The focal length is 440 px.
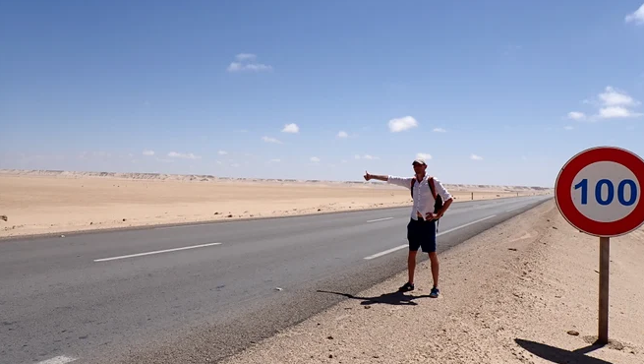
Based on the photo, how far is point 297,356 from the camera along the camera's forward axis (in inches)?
153

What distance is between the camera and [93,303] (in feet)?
18.3

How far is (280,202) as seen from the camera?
45854mm

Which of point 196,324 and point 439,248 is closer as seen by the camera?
point 196,324

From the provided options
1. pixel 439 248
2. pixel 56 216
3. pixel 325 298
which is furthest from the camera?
pixel 56 216

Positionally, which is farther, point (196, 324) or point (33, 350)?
point (196, 324)

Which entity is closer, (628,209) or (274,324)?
(628,209)

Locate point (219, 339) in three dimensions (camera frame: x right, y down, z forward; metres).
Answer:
(-1.01, 1.56, 4.36)

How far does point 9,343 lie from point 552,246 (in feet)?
36.6

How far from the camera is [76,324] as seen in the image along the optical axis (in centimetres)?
480

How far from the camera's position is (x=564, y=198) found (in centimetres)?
423

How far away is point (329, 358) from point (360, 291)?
2621 mm

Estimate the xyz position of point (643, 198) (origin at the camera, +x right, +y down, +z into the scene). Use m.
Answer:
(2.76, 0.14, 3.84)

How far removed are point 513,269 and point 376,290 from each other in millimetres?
3015

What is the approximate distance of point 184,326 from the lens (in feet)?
15.8

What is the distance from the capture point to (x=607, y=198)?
403 cm

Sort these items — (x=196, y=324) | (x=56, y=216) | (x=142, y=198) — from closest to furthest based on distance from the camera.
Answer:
(x=196, y=324) < (x=56, y=216) < (x=142, y=198)

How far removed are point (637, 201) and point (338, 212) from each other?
22.0 metres

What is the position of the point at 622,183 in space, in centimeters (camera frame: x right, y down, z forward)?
(266, 1, 395)

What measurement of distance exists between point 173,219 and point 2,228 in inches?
256

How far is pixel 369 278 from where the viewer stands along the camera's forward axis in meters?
7.35

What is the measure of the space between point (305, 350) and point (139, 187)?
252 feet

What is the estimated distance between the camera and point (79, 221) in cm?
1840
